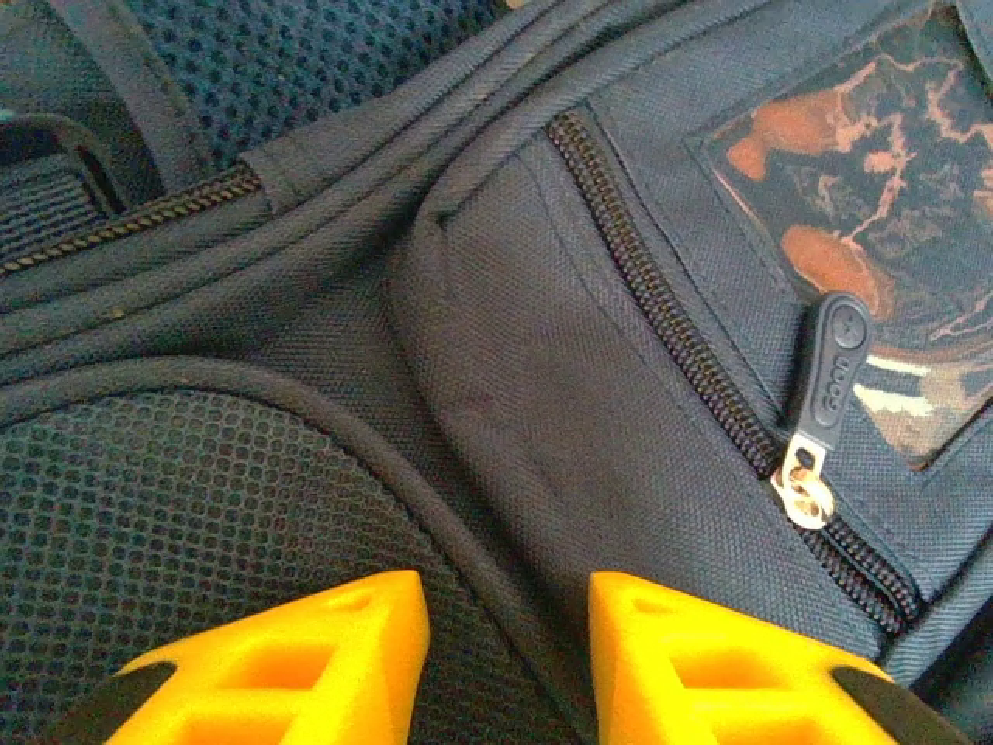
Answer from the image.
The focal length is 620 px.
- TCP delta to the backpack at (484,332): 0.3 centimeters to the left, 3.4 centimeters up, 2.5 centimeters forward
- the zipper at (866,578) depth value: 10.3 centimeters
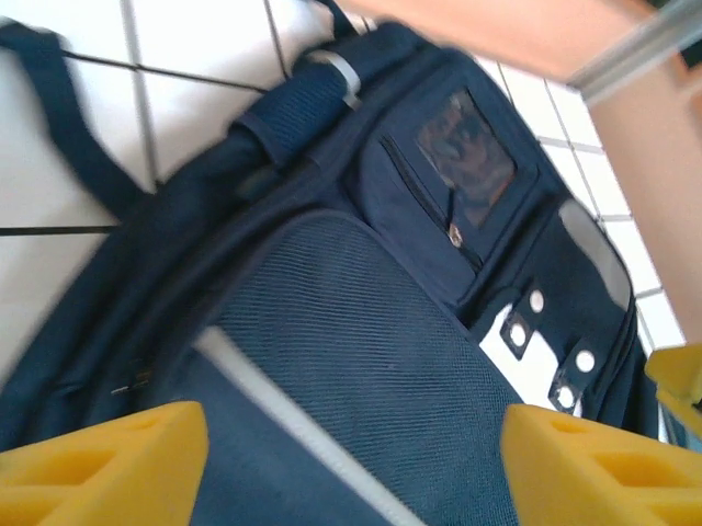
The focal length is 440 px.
- the bag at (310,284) depth value: 19.3 centimeters
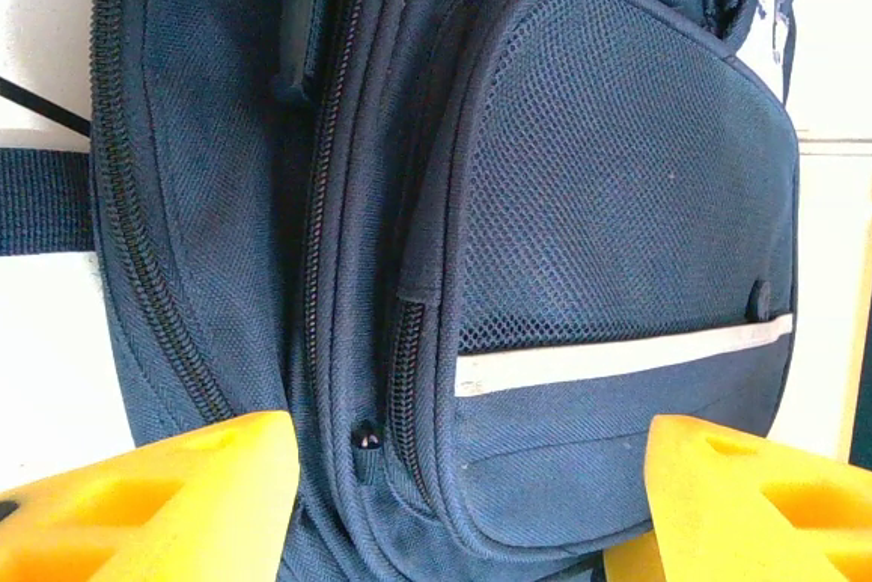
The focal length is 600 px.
- the bag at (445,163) depth value: 12.9 centimeters
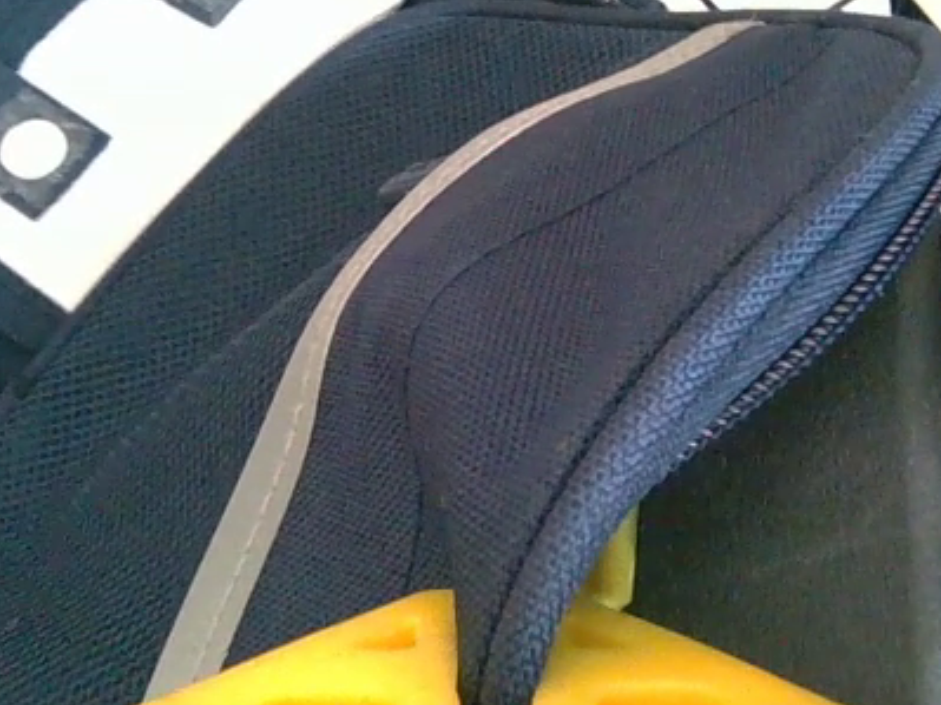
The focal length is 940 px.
- the bag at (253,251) depth value: 18.7 centimeters
